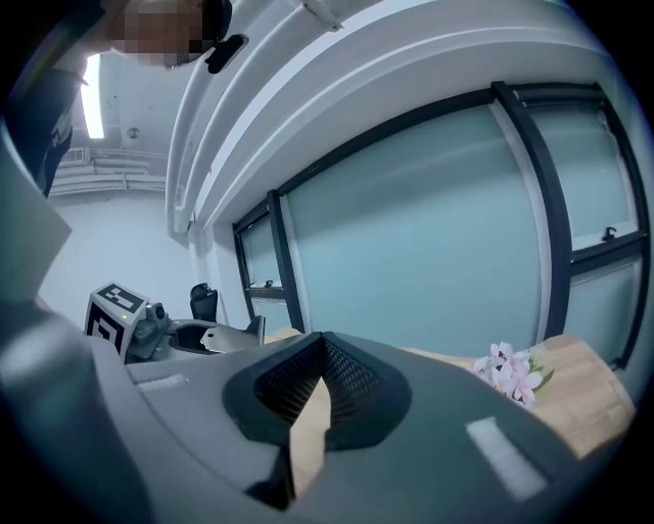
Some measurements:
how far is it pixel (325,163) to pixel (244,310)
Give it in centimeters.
184.5 cm.
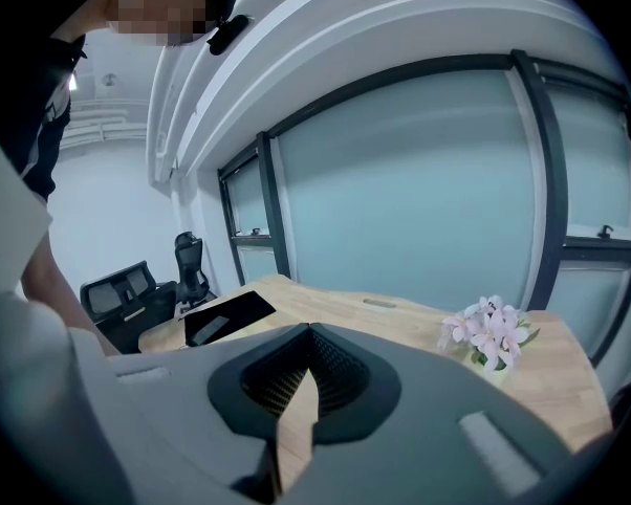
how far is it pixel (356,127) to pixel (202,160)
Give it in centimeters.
146.7 cm.
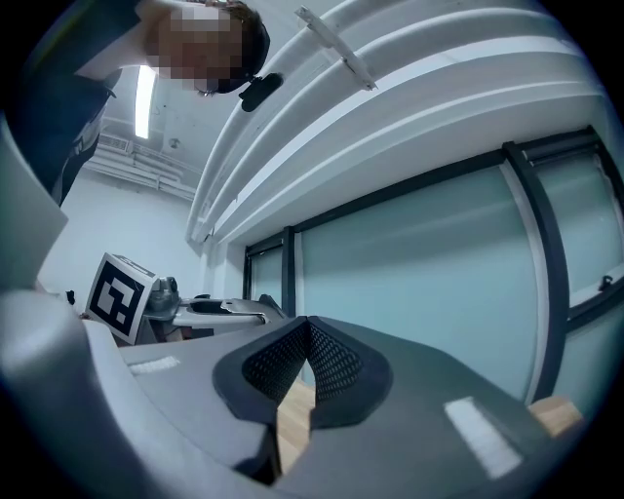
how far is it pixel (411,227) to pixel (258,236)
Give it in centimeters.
142.2 cm.
